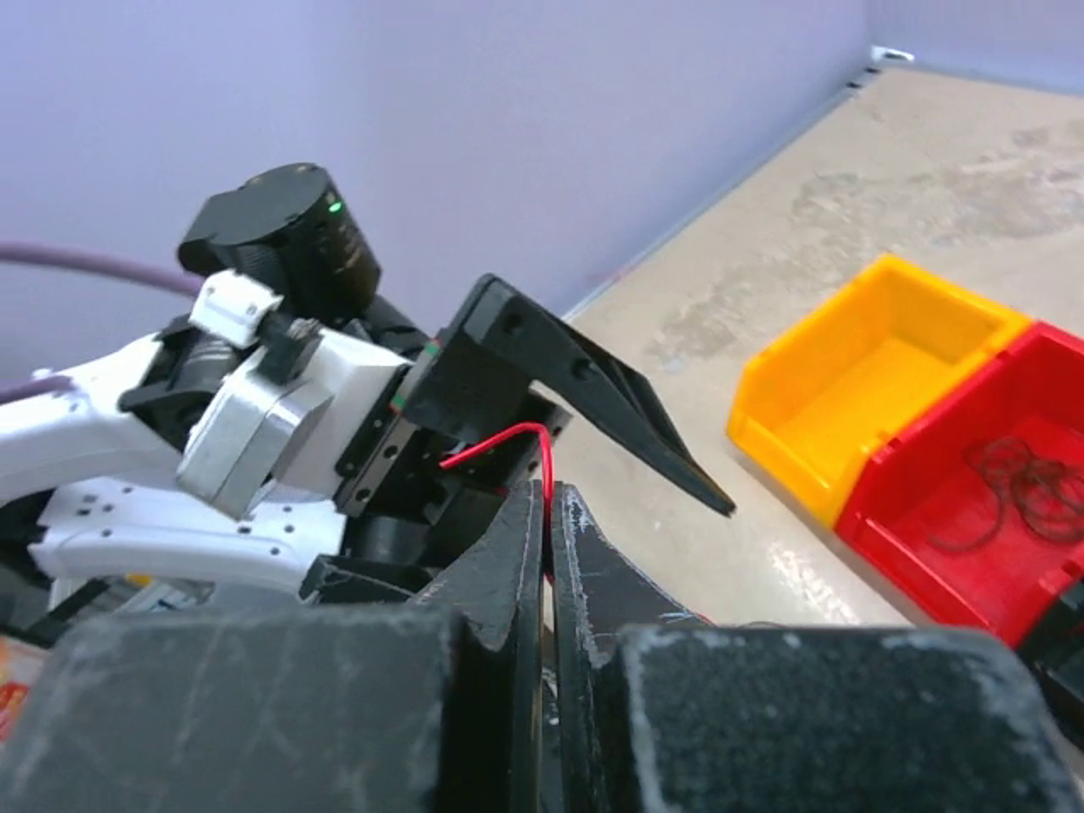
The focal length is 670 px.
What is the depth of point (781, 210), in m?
0.706
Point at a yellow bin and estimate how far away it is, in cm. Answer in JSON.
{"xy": [890, 346], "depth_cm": 54.3}
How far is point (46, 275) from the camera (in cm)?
57.1
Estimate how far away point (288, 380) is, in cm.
20.2
